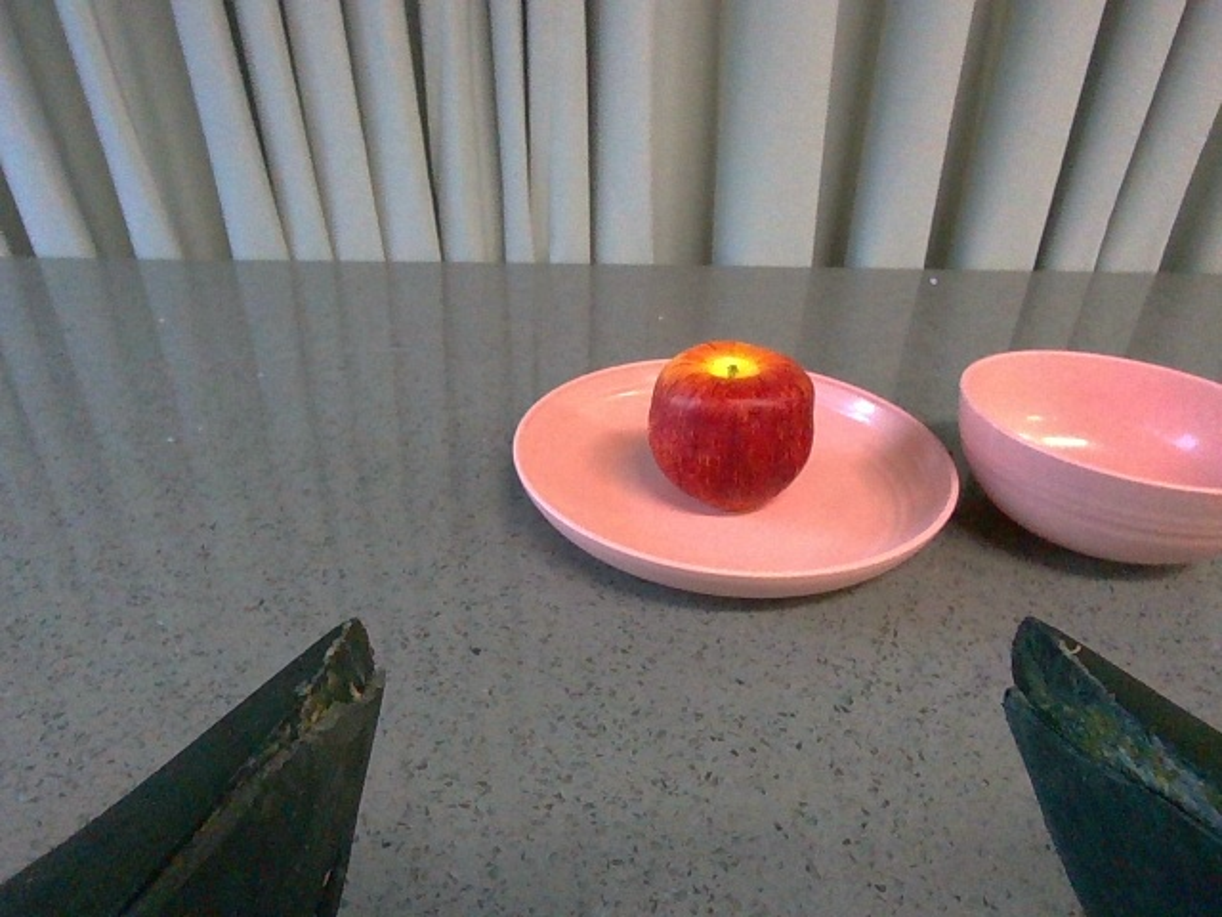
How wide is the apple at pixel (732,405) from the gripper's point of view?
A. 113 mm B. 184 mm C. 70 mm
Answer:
C
